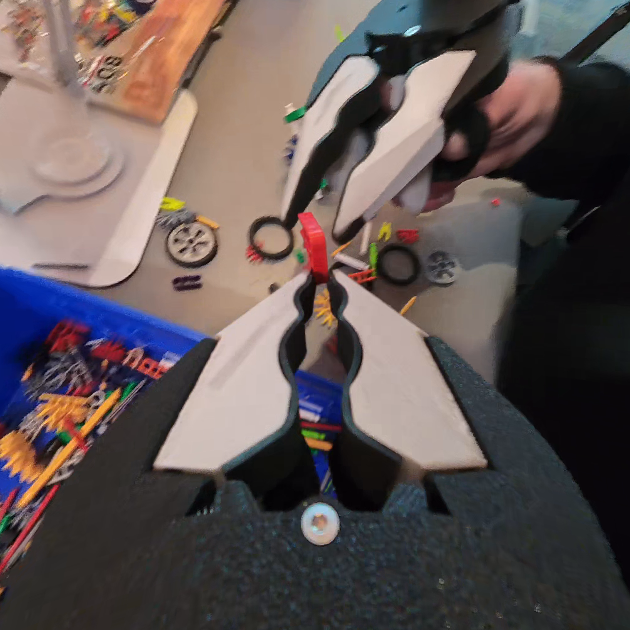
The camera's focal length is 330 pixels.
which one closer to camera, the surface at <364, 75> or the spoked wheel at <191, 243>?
The surface at <364, 75>.
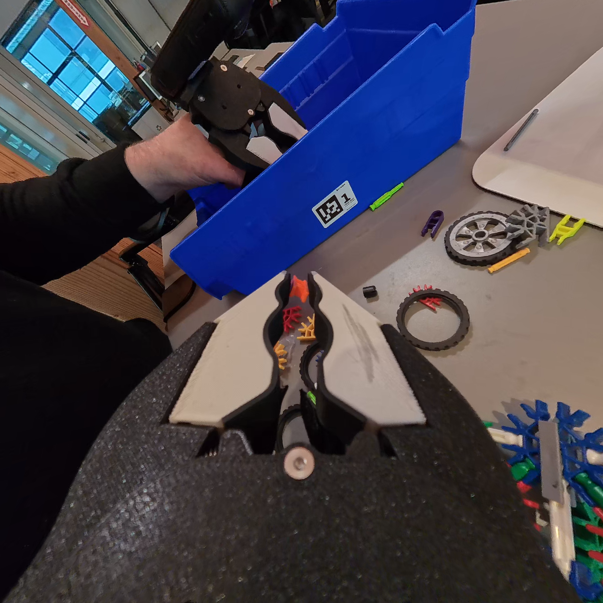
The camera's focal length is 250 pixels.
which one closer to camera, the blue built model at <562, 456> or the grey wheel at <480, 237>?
The blue built model.
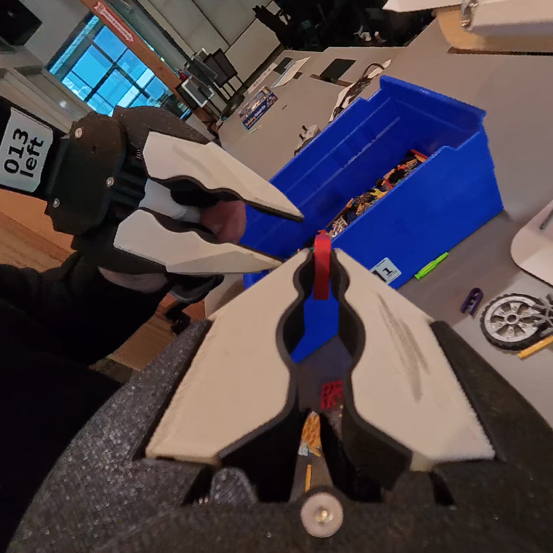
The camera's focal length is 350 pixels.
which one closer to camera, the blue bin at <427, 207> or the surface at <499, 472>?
The surface at <499, 472>.
